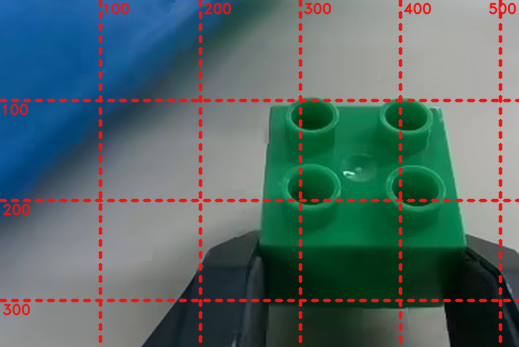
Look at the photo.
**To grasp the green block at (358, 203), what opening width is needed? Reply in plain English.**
31 mm

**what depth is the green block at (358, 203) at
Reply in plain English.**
Looks like 93 mm.

